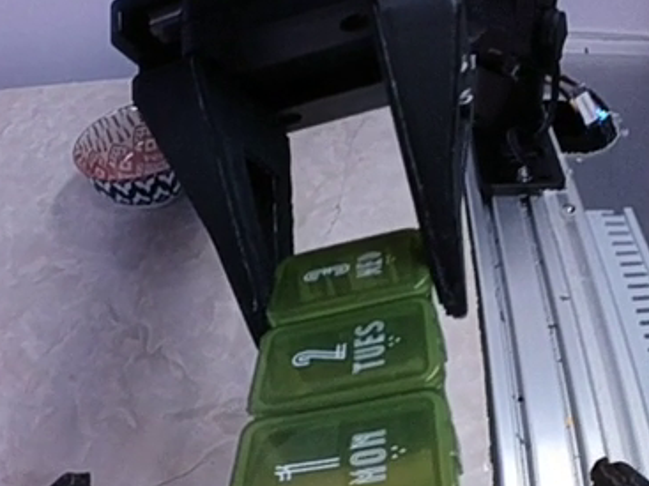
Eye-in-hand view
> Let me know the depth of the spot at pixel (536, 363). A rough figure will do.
about 35 cm
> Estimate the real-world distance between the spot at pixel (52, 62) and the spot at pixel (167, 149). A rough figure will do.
about 73 cm
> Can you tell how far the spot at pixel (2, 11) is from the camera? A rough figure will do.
about 72 cm
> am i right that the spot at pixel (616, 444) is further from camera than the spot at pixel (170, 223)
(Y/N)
N
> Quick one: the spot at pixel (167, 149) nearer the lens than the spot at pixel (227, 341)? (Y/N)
Y
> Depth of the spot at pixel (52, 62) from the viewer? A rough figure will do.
about 77 cm
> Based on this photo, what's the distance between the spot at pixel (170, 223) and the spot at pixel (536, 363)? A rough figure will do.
about 29 cm
